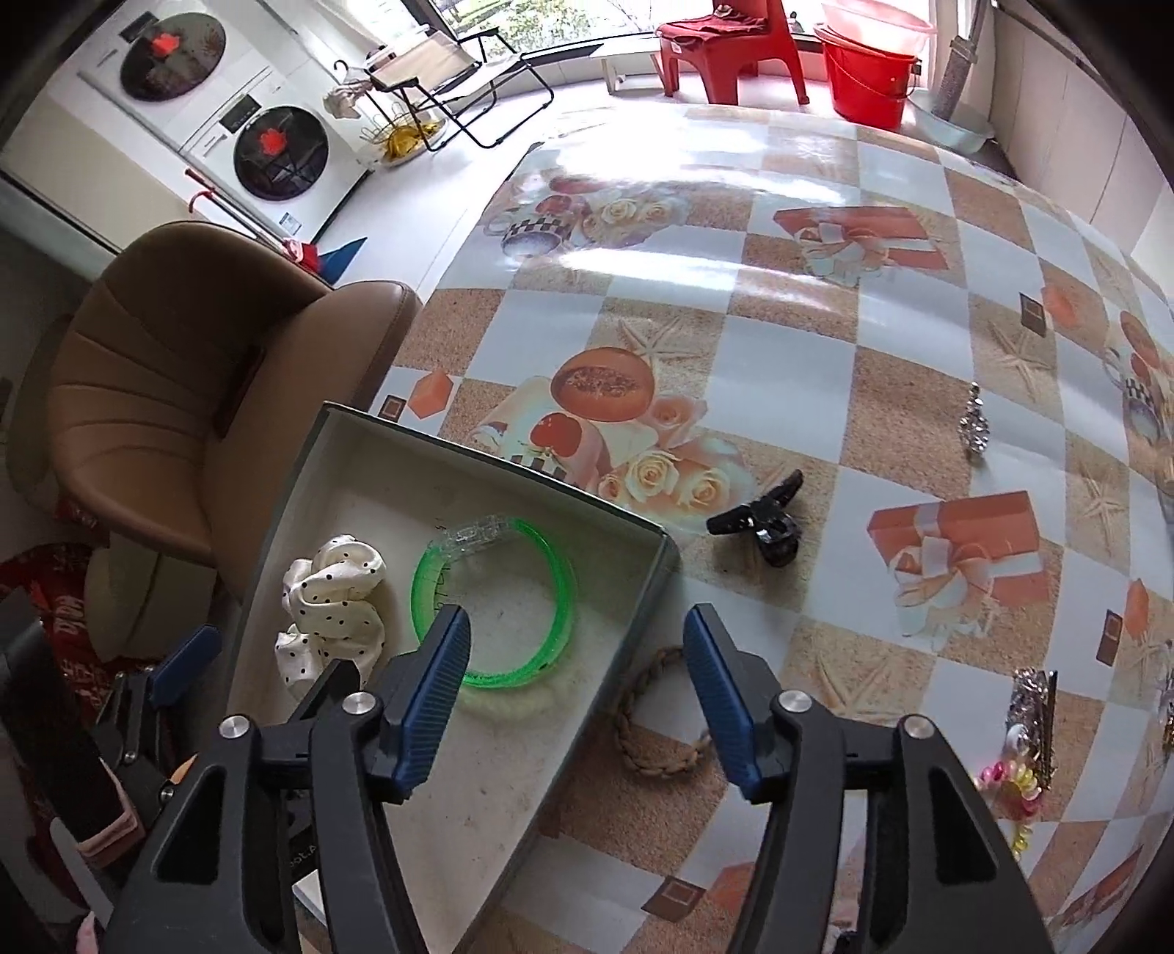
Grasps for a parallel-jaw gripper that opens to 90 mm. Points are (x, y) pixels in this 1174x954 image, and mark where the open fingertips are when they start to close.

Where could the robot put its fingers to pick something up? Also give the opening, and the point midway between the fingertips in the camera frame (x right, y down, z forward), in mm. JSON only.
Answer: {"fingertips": [[740, 481], [795, 583]], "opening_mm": 47, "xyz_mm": [76, 12, 166]}

